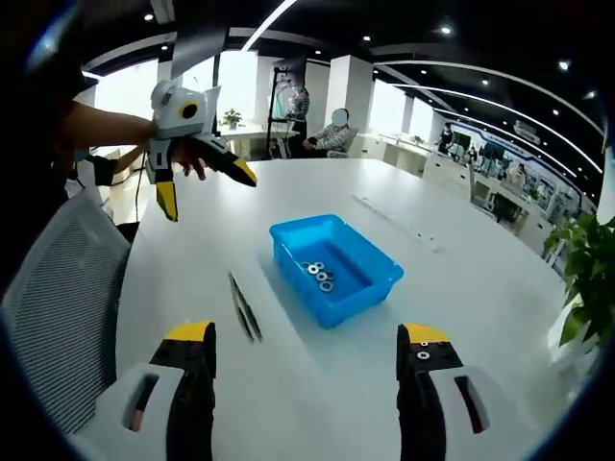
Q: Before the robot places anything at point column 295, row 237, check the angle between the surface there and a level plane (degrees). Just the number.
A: 84
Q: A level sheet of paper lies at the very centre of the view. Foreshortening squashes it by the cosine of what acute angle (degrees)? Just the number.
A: 58
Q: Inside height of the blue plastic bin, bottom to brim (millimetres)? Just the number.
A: 50
